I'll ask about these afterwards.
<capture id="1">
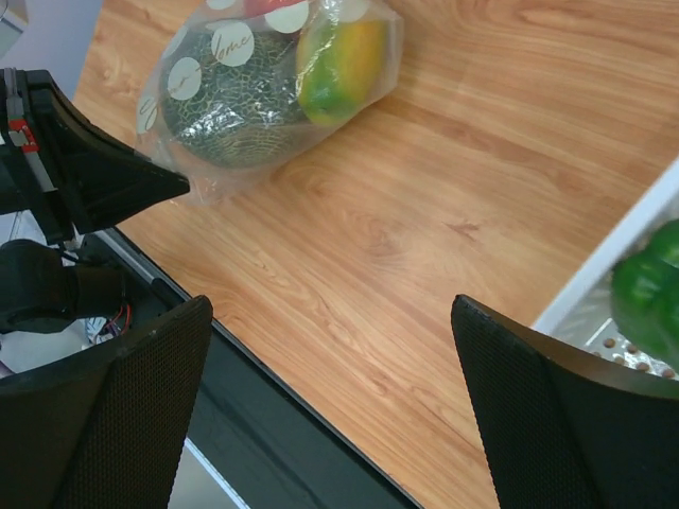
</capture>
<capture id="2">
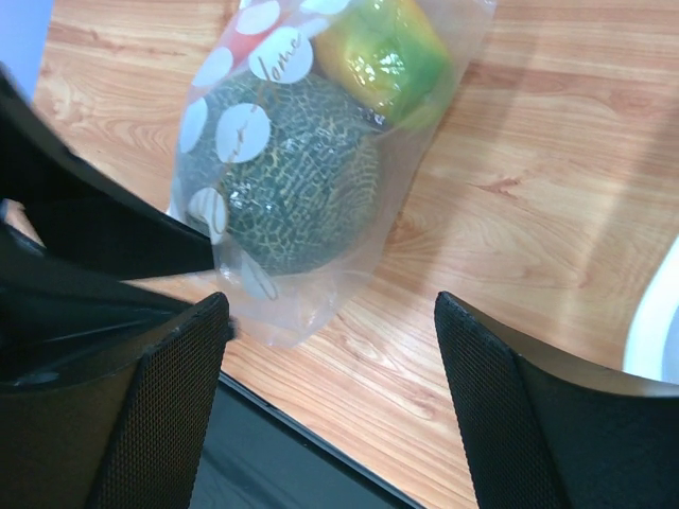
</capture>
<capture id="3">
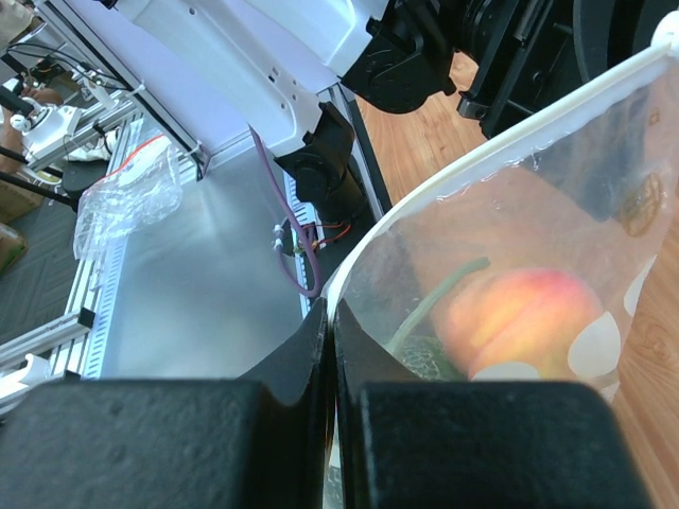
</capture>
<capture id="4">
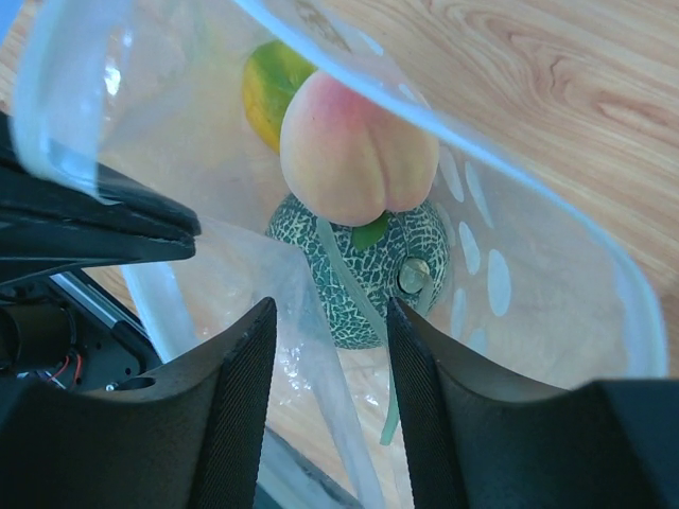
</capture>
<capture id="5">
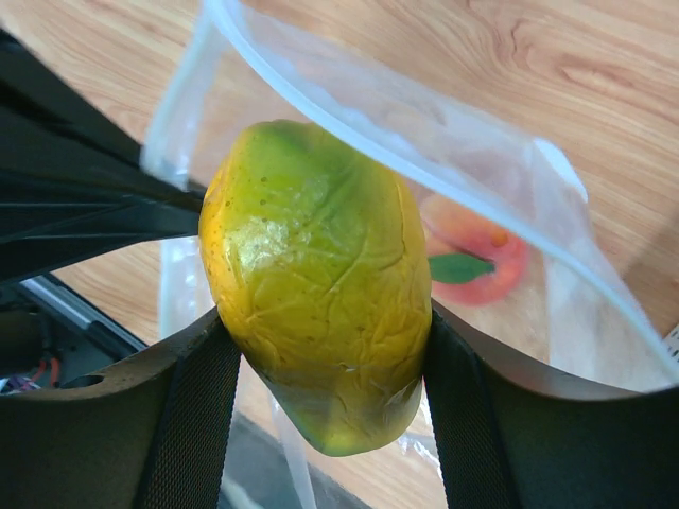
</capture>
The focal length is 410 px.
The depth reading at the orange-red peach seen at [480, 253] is 297 millimetres.
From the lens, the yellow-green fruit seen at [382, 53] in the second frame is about 193 millimetres away.
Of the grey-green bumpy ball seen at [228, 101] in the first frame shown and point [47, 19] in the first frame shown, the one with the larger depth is point [47, 19] in the first frame shown.
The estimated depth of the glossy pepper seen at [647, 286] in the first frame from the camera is 174 millimetres.
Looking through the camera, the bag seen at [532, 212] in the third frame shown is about 154 millimetres away.
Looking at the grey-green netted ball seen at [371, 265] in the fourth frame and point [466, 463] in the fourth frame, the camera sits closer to point [466, 463] in the fourth frame.
